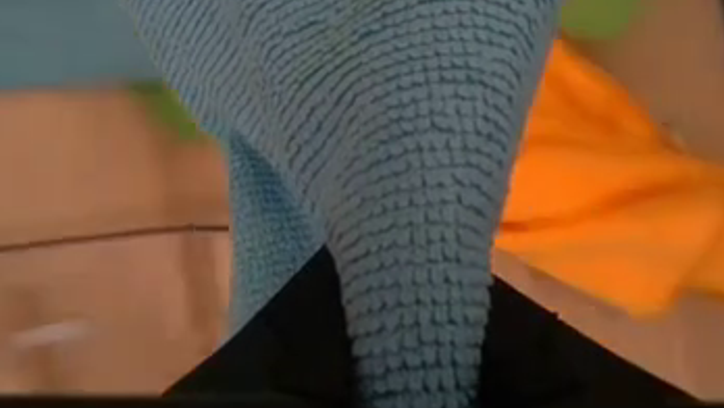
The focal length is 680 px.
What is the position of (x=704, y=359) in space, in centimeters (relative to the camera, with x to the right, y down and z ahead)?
(21.2, 9.6, 43.4)

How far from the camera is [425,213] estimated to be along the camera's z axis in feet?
0.266

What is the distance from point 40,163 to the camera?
0.310m

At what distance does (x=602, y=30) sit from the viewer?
320 millimetres

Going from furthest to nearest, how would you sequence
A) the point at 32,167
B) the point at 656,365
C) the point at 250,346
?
the point at 656,365 → the point at 32,167 → the point at 250,346

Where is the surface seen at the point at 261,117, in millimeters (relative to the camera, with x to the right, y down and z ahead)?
(-16, -14, 108)

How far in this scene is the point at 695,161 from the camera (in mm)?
370

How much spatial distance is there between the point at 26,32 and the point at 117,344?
156 mm

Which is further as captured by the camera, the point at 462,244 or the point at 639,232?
the point at 639,232

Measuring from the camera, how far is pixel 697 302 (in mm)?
423

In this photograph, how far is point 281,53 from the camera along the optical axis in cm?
10.0

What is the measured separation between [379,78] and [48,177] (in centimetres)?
27.0

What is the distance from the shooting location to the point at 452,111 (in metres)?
0.085

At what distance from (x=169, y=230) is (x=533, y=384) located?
29.0 cm

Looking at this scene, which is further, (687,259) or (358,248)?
(687,259)

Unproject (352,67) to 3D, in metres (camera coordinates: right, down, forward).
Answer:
(-0.001, -0.019, 0.091)

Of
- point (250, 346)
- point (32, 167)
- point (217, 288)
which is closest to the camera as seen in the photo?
point (250, 346)

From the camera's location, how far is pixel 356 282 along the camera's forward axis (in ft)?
0.266

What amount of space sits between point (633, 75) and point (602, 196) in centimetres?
8.3

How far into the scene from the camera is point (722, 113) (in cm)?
40.7

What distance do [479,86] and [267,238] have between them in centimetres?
5.6

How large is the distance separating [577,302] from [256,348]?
0.362 meters

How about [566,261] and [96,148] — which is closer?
[96,148]
